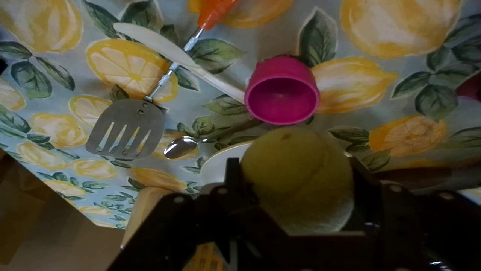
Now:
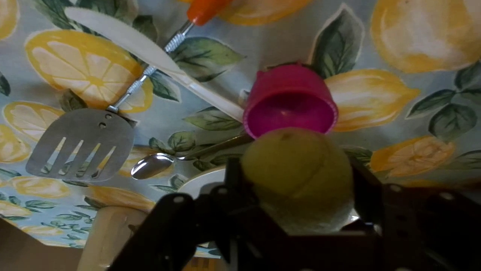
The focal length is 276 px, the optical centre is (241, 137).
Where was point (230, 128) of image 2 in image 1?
[241, 112]
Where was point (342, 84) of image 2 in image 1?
[327, 71]
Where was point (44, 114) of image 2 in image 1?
[97, 105]
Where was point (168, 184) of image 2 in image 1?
[195, 165]
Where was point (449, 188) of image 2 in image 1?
[452, 169]
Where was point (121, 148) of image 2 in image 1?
[156, 132]
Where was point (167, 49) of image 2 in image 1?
[185, 49]
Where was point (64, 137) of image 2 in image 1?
[113, 122]
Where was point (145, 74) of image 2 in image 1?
[171, 69]
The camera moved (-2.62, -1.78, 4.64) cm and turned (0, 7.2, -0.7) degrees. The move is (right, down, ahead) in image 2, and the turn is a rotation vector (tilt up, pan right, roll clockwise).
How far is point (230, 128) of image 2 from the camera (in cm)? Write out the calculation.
Match in image 1: (241, 112)
Lens distortion: small
Without the rotation = (241, 112) rotated by (0, -7.2, 0.7) degrees = (206, 112)
Shift in x = 206 - 230 = -24 px
Pixels from centre = 206 - 241 = -35 px
Depth = (focal length × move right - pixels from centre × move ahead) / shift = (276 × (-2.62) - (-35) × 4.64) / (-24) = (-723.12 - (-162.4)) / (-24) = -560.72 / (-24) = 23.4 cm
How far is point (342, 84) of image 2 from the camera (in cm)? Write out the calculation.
Match in image 1: (327, 71)
Lens distortion: small
Without the rotation = (327, 71) rotated by (0, -7.2, 0.7) degrees = (291, 74)
Shift in x = 291 - 342 = -51 px
Pixels from centre = 291 - 241 = 50 px
Depth = (focal length × move right - pixels from centre × move ahead) / shift = (276 × (-2.62) - 50 × 4.64) / (-51) = (-723.12 - 232) / (-51) = -955.12 / (-51) = 18.7 cm
